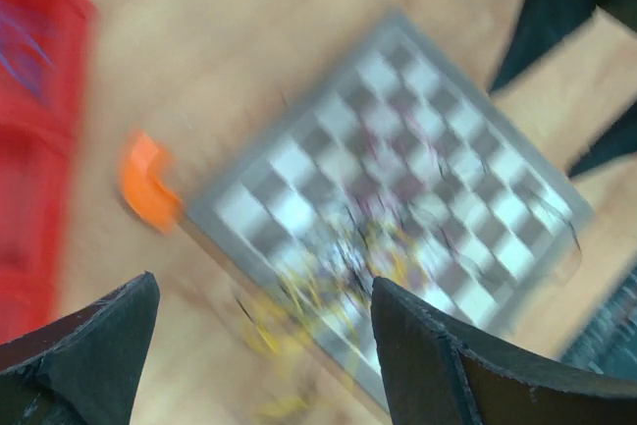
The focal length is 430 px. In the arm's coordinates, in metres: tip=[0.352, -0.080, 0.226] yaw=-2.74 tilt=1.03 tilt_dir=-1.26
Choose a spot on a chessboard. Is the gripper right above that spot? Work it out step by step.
Chessboard: at (398, 134)
Where the gripper would land: (221, 288)
Offset right in the picture ≈ 0.157 m
Offset up in the picture ≈ 0.143 m
Picture right, in the arm's axes = (cos(yaw), sin(yaw)) = (cos(-2.74), sin(-2.74)) = (-0.920, -0.391)
Picture up, in the arm's axes = (-sin(yaw), cos(yaw)) = (0.391, -0.920)
Move = offset right · picture right + offset up · picture up = 0.157 · (-0.920, -0.391) + 0.143 · (0.391, -0.920) = (-0.089, -0.193) m
Goal = tip + move = (0.352, -0.080) + (-0.089, -0.193) = (0.263, -0.273) m
Length of the move = √((-0.089)² + (-0.193)²) = 0.213 m
Lined up (within 0.02 m)? 0.213 ≥ 0.02, so no
